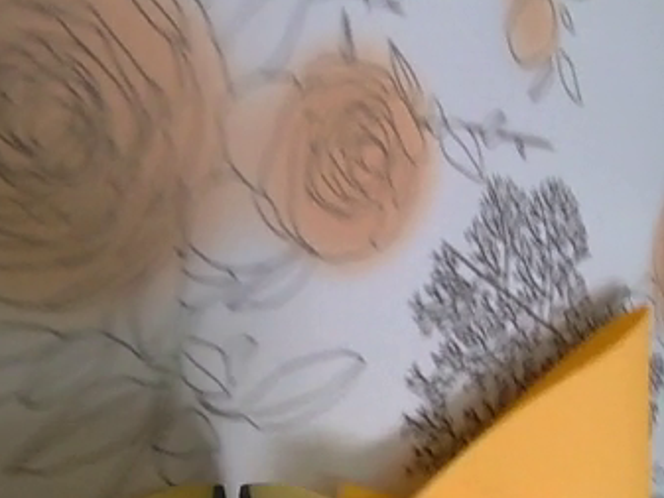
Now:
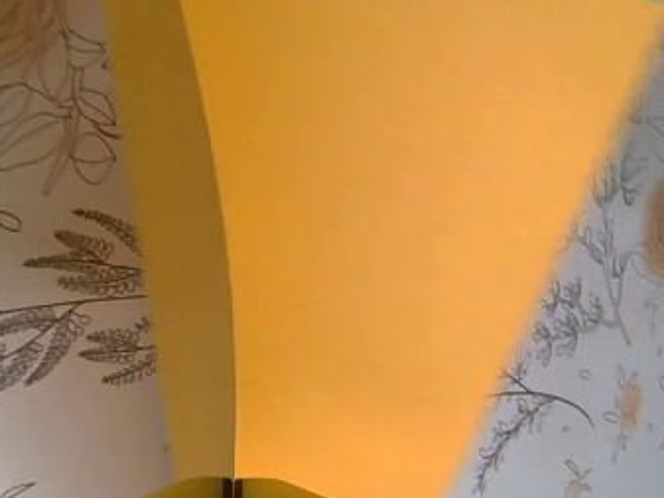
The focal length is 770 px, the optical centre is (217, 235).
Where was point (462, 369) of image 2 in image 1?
out of view
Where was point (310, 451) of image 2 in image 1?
out of view
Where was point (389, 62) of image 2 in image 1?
out of view
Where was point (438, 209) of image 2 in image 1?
out of view
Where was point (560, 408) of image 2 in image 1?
out of view
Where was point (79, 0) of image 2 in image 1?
out of view
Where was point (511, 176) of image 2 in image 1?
out of view
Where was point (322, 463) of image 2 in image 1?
out of view
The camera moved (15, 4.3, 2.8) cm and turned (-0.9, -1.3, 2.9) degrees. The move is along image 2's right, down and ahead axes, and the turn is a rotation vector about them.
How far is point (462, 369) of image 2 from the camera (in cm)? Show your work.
In image 1: out of view, so can't triangulate
Estimated depth ~ 11.8 cm
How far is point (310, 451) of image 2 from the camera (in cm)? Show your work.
In image 1: out of view, so can't triangulate
Estimated depth ~ 12.5 cm
